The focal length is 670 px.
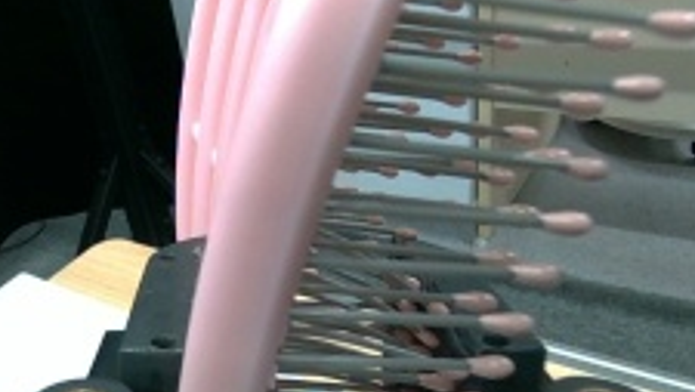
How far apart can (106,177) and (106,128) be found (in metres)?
0.132

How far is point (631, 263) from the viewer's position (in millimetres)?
1525

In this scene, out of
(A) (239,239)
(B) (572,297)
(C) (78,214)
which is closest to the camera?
(A) (239,239)

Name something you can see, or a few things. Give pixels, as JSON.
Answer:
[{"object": "bristles", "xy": [455, 266]}]

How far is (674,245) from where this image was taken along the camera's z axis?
156.7 centimetres

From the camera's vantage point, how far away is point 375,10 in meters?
0.053

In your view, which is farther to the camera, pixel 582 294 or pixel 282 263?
pixel 582 294

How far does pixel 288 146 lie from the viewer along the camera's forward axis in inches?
2.14

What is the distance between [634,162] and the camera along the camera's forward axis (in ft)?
6.145

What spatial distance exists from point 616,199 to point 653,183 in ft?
0.383

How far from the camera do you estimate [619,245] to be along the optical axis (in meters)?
1.584

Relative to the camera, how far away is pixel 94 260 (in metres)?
0.586

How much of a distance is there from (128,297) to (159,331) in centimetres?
48.4

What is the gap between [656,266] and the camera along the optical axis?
1505 mm

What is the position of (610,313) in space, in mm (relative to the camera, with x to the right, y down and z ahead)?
(510, 236, 1402)

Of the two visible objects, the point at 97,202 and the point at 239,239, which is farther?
the point at 97,202

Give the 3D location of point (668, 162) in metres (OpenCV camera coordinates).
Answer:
(0.801, -0.079, 1.858)

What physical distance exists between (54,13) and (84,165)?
0.379 m
